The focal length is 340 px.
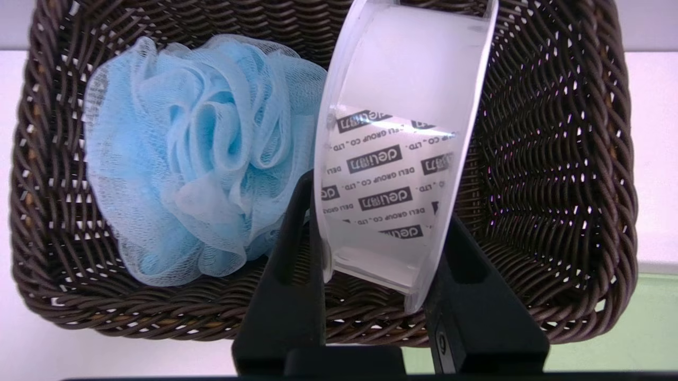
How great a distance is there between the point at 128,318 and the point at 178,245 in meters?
0.044

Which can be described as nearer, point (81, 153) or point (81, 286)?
point (81, 286)

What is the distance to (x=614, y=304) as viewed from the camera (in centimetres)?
14.4

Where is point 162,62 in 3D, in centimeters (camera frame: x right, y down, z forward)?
(-8.0, -5.9, 15.4)

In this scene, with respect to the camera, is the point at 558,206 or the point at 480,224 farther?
the point at 480,224

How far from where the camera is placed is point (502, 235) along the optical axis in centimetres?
21.9

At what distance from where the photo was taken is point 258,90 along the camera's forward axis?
16.3 centimetres

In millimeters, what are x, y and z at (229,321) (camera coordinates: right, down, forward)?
(-51, 60, 160)

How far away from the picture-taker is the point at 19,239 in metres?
0.172

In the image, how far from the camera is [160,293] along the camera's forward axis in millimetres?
178

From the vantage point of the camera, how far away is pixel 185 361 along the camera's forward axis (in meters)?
0.255

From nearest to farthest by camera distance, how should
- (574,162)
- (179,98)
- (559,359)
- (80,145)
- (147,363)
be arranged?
(179,98)
(574,162)
(80,145)
(559,359)
(147,363)

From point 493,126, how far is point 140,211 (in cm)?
22.1

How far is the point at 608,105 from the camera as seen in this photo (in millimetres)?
156

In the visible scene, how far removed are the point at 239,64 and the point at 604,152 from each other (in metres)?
0.175

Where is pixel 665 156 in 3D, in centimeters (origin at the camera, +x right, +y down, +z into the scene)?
(24.2, -2.7, 25.0)

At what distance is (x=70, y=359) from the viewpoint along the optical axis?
0.263m

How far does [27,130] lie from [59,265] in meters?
0.074

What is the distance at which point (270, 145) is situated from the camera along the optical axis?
16.2 cm

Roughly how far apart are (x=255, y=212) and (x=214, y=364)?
162mm

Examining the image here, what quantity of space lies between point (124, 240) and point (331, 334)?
0.101 meters

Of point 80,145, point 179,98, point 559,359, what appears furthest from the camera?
point 559,359

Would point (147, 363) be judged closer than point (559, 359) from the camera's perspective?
No
